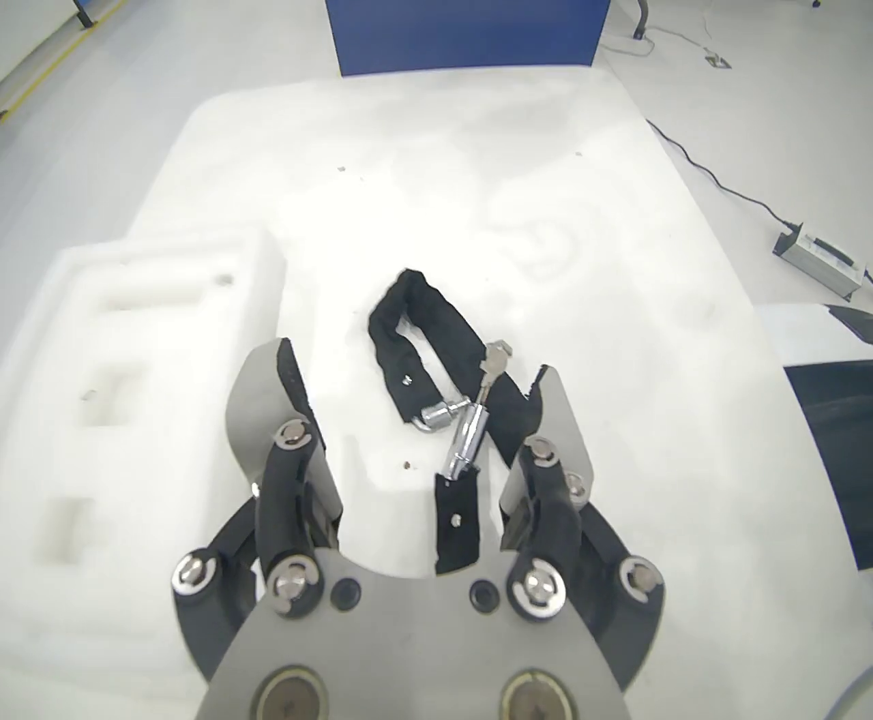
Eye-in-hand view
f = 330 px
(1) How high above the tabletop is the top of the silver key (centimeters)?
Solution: 1.8 centimeters.
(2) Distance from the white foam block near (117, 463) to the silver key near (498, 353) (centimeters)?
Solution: 26.0 centimeters.
